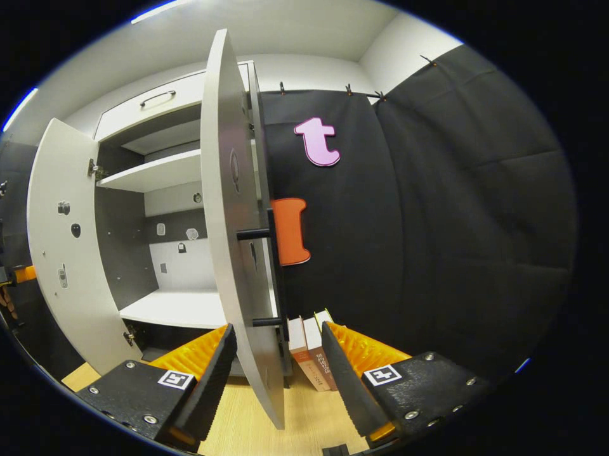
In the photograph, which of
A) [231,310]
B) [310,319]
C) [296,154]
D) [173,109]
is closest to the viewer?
[231,310]

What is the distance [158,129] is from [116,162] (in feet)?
0.697

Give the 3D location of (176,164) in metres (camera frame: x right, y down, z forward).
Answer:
(-0.306, -0.180, 0.401)

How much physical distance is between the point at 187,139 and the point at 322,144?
58.4cm

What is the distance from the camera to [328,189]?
2.889ft

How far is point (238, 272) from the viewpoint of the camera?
151mm

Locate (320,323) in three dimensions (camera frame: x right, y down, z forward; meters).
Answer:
(0.052, 0.298, 0.507)

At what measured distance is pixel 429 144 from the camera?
70.8 cm

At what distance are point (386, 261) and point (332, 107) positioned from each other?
0.930m

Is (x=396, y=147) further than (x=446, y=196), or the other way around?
(x=396, y=147)

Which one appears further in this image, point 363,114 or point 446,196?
point 363,114

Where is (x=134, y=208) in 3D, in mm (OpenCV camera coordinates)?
(-614, -87, 546)

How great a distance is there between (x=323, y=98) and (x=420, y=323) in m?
1.378

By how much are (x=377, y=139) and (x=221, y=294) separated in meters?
1.088

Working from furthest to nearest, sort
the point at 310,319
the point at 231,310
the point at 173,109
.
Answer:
the point at 310,319 > the point at 173,109 > the point at 231,310

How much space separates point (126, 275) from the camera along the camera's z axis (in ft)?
1.533

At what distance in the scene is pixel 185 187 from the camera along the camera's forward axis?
24.95 inches

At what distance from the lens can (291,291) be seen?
2.867 ft

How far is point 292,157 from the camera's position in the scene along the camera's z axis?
858 mm

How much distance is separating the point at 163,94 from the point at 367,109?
1026 millimetres

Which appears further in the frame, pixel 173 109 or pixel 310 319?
pixel 310 319

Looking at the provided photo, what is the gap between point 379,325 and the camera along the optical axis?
908 mm

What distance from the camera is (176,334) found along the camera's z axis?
53.2cm
